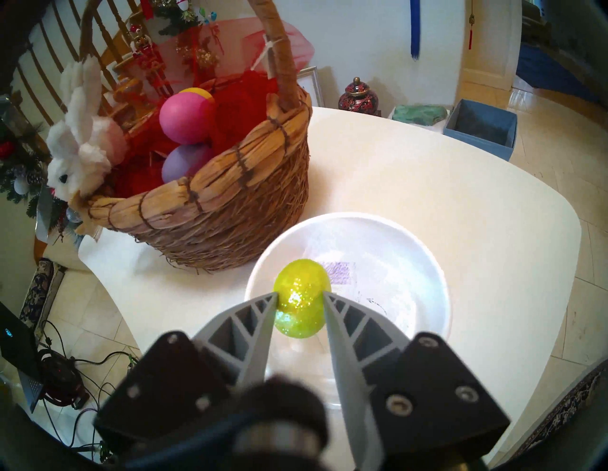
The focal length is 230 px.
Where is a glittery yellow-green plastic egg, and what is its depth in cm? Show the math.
Pixel: (301, 297)
Opposite edges: (293, 337), (307, 259)
Apparent size = √((307 − 293)² + (337 − 259)²) = 79 px
Physical size ≈ 4.4 cm
Depth = focal length × physical size ÷ apparent size = 230 × 4.4 ÷ 79 = 12.8 cm
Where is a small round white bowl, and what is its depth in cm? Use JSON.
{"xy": [424, 259], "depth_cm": 15.7}
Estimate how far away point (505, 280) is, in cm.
17.6
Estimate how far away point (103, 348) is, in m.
1.075
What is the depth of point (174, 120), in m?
0.157
